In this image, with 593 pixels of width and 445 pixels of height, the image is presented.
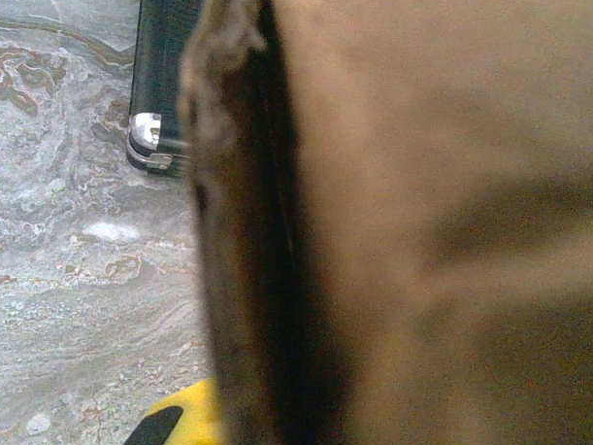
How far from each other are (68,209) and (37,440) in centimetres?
13.2

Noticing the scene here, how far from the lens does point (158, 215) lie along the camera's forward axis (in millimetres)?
269

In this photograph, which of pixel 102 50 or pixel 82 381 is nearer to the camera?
pixel 82 381

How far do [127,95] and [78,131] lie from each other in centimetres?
4.6

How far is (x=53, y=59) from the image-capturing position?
0.264 m

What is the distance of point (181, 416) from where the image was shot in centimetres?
6.3

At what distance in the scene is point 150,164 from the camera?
0.803 ft

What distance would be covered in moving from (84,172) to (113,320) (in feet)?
0.325

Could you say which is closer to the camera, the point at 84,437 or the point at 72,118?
the point at 84,437

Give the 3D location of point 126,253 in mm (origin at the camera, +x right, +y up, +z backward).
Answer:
(-112, -20, -252)

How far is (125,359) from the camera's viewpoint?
0.771ft

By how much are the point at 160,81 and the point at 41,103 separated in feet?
0.306

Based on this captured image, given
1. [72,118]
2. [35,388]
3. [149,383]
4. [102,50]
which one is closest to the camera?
[35,388]

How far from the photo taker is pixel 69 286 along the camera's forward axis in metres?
0.232

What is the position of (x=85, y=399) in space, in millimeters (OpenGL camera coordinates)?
(-122, -103, -220)

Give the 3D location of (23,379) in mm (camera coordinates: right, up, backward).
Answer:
(-151, -87, -210)

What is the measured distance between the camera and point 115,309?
9.46 inches

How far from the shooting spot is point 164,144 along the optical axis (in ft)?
0.732

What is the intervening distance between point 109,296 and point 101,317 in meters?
0.013

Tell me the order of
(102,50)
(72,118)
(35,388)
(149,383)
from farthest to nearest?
1. (102,50)
2. (72,118)
3. (149,383)
4. (35,388)

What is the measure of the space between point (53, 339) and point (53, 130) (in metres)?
0.134

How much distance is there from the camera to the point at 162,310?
25.3 centimetres

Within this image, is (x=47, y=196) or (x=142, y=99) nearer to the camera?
(x=142, y=99)
